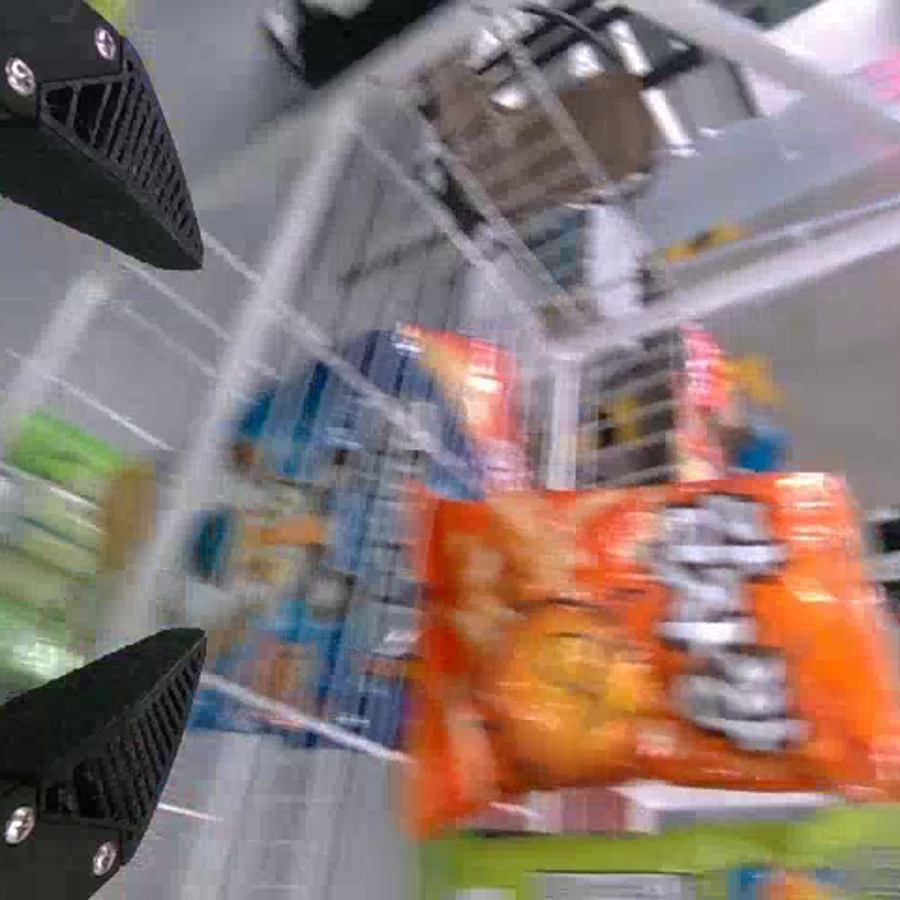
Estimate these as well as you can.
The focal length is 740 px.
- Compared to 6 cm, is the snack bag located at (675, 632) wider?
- Yes
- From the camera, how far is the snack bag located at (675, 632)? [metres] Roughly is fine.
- ~0.32 m
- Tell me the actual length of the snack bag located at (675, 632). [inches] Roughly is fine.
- ~8 in
